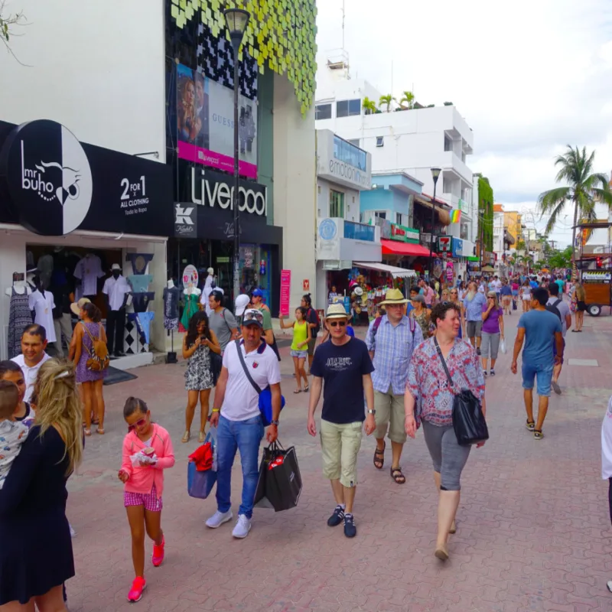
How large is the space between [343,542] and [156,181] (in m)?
10.0

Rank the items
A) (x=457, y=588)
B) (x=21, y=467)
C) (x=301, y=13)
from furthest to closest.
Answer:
(x=301, y=13), (x=457, y=588), (x=21, y=467)

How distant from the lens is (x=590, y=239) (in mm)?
55875

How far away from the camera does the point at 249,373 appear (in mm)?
4770

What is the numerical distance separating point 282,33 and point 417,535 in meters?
16.6

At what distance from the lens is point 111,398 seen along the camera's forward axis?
9.75 metres

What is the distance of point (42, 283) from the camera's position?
10.9 meters

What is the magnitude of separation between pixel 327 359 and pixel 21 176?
279 inches

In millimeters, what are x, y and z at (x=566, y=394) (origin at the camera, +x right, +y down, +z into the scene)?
(4497, 1525, 10078)

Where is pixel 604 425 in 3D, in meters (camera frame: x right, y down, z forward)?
(1.93, 0.78, 3.78)

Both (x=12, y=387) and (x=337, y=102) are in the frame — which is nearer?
(x=12, y=387)

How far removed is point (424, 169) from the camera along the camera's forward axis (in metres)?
43.6

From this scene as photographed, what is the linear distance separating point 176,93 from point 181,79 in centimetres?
49

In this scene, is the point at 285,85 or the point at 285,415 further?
the point at 285,85

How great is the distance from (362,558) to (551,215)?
37.3 m

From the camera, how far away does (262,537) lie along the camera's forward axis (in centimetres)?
474

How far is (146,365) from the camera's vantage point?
41.9ft

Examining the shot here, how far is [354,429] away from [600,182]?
1491 inches

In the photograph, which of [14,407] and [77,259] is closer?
[14,407]

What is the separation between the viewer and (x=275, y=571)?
164 inches

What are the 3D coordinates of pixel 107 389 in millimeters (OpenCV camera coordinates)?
(-3541, 1494, 10414)

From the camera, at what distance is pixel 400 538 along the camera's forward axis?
4648 millimetres

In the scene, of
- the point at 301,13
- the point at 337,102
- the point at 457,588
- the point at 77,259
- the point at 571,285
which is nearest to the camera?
the point at 457,588
